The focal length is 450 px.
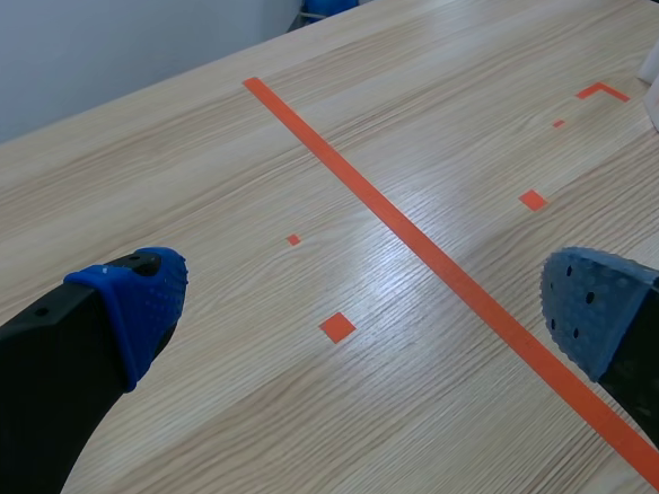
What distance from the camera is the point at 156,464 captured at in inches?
10.97

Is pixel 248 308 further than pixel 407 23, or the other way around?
pixel 407 23

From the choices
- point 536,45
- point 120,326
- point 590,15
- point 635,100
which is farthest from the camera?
point 590,15

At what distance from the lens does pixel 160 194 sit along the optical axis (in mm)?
418

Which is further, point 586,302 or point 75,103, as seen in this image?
point 75,103

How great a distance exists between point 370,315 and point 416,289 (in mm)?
43

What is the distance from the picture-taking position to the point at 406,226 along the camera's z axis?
1.265 feet

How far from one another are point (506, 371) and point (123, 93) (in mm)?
1115

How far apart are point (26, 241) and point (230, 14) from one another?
1.222m

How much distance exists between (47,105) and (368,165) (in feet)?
2.740

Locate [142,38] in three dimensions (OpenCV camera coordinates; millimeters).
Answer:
(-467, -521, 1102)

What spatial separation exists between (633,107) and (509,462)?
0.408 metres

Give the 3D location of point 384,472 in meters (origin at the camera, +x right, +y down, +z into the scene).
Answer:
(0.034, 0.139, 0.272)

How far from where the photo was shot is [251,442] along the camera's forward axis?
11.22 inches

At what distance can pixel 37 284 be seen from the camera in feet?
1.191

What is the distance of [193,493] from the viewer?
26.8cm

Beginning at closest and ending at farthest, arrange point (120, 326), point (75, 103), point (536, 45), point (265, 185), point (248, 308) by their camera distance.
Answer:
1. point (120, 326)
2. point (248, 308)
3. point (265, 185)
4. point (536, 45)
5. point (75, 103)

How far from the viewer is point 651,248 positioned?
364 mm

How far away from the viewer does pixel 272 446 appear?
28.3 cm

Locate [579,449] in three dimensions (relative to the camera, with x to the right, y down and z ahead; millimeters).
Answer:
(157, 128, 275)

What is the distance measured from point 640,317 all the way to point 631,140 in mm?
450

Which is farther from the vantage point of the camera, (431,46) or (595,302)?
(431,46)

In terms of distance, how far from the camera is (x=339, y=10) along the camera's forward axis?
172.0cm
